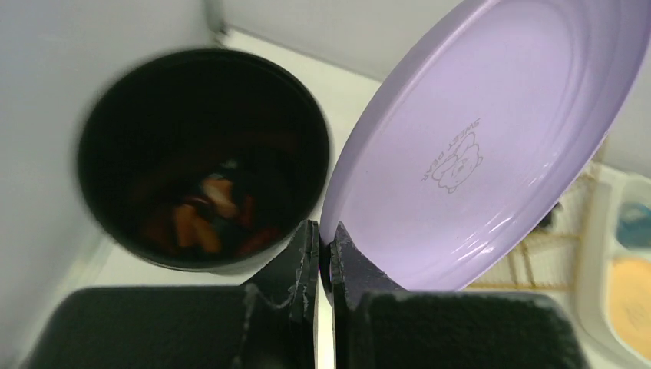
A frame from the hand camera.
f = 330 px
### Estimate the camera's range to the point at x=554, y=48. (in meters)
The depth of the point at x=554, y=48 is 0.158m.

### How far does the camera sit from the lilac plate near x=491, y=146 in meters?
The lilac plate near x=491, y=146 sits 0.187m from the camera.

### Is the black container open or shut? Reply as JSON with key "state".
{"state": "open"}

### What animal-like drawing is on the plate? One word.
Bear

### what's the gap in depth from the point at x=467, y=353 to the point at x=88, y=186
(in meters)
In this image, the point at x=88, y=186 is behind the point at x=467, y=353 by roughly 0.267m.

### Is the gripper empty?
No, the gripper is holding something.

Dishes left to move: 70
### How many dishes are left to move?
There are 70 dishes left to move.

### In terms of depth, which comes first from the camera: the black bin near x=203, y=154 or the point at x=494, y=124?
Checking the black bin near x=203, y=154 against the point at x=494, y=124, the one with less depth is the point at x=494, y=124.

